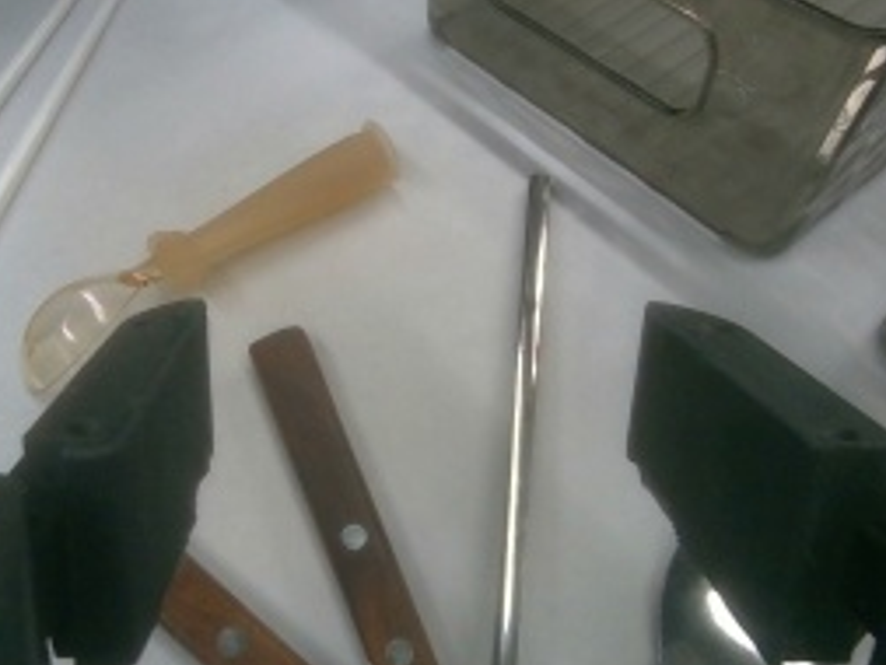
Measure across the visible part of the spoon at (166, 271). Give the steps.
Real span ~ 12.6 cm
Edge pixels: (23, 359), (385, 138)
Span in pixels = sqrt((385 - 23)**2 + (359 - 138)**2) = 424 px
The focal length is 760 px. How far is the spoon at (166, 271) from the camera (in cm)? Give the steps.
Distance = focal length * real span / span in pixels = 760 * 12.6 / 424 = 22.6 cm
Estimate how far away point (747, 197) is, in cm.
20.4
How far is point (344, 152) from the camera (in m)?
0.235
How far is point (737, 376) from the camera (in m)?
0.080
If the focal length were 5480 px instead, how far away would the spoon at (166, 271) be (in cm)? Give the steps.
Distance = focal length * real span / span in pixels = 5480 * 12.6 / 424 = 162.8 cm
